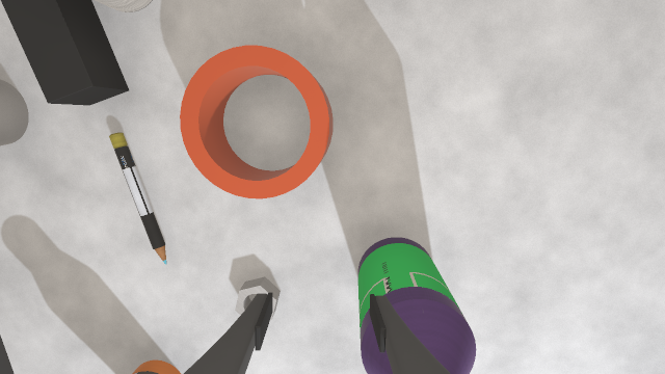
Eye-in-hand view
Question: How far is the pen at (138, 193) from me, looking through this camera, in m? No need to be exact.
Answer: It's roughly 0.30 meters from the lens.

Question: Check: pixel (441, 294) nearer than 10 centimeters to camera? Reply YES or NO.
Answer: NO

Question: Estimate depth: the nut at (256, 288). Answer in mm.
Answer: Maybe 298 millimeters.

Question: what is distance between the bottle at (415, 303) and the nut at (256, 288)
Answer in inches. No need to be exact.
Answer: ~6 inches

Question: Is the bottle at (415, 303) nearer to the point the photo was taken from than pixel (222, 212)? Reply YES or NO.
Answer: YES

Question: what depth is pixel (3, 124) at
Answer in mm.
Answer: Pixel (3, 124) sits about 275 millimeters away.

